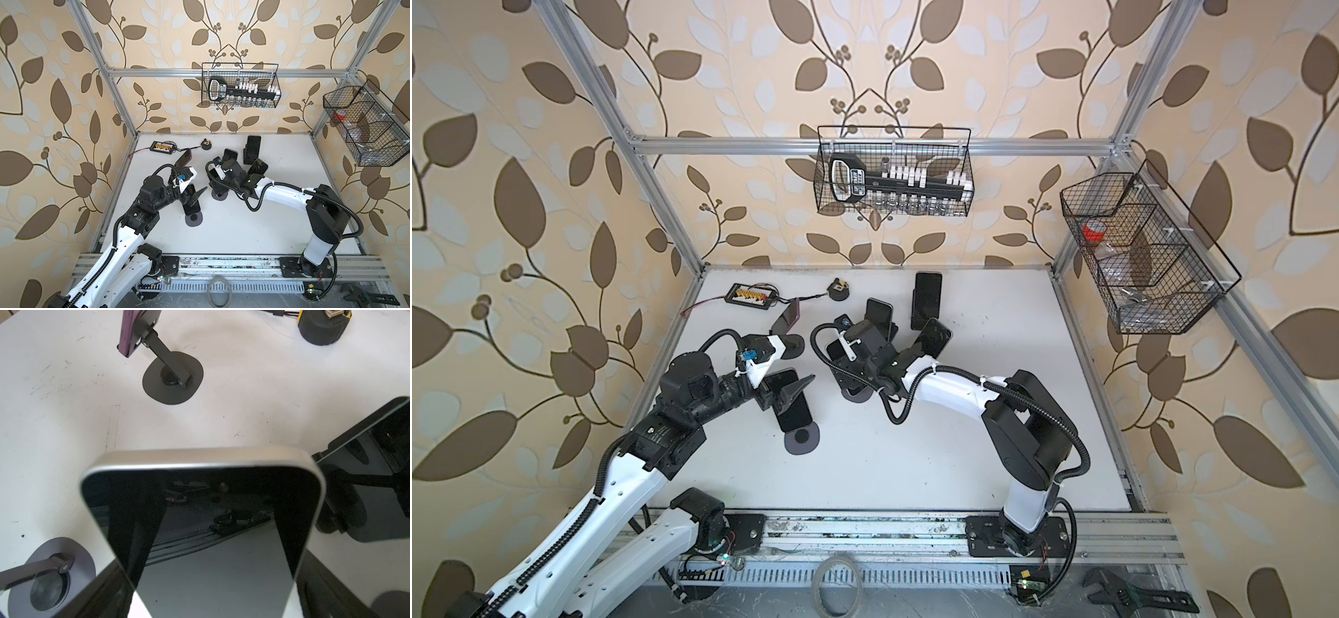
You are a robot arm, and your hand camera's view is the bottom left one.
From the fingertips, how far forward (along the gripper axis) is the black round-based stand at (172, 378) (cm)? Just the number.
21.2
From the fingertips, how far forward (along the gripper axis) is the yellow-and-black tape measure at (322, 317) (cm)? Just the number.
23.4
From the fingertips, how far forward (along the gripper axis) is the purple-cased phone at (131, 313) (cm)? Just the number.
11.5
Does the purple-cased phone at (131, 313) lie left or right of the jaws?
left
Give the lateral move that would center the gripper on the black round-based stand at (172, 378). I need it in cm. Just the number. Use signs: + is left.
5.6
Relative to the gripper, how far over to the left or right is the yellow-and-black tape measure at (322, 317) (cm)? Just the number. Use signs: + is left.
-14.3
